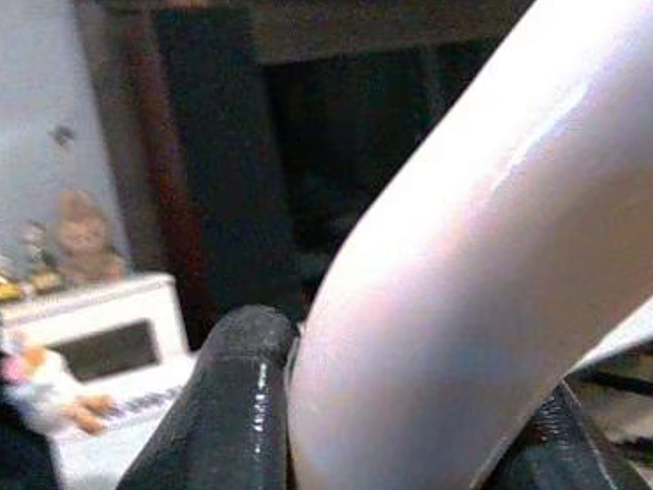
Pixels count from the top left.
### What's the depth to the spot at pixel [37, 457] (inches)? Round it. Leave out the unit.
27

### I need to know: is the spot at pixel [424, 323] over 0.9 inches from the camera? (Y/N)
Y.

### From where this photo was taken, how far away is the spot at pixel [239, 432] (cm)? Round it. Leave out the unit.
6

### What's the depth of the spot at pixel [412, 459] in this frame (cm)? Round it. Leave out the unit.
6

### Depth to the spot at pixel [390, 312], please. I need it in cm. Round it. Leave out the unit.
6

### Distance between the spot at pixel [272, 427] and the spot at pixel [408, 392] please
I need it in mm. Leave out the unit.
13

